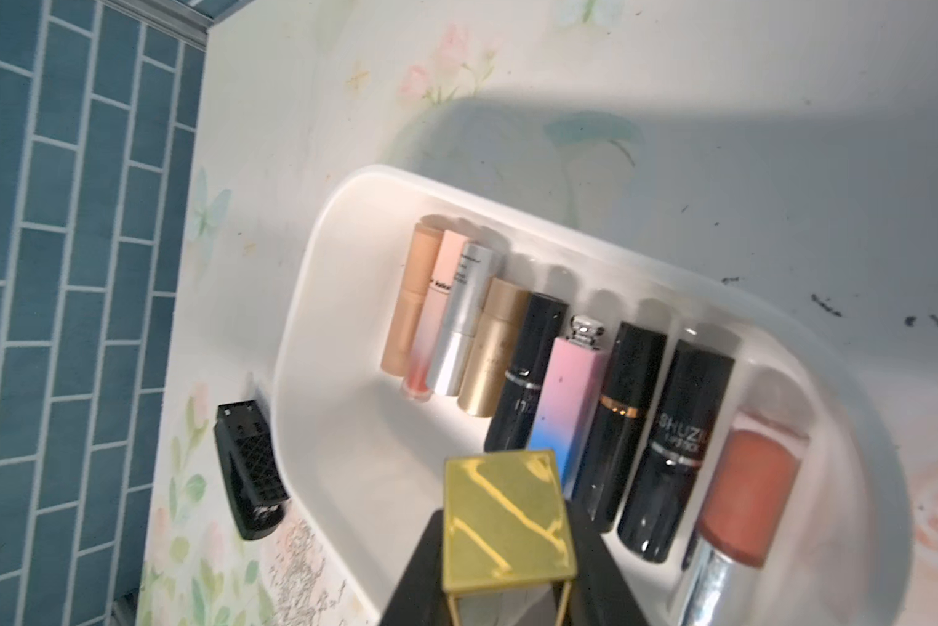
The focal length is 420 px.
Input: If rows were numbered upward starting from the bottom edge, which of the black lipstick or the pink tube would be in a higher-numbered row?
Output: the pink tube
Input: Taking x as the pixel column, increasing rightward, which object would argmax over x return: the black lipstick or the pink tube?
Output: the black lipstick
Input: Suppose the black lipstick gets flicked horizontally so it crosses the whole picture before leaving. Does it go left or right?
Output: left
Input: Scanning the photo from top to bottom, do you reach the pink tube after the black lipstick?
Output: no
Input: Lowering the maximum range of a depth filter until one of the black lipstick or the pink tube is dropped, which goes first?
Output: the pink tube
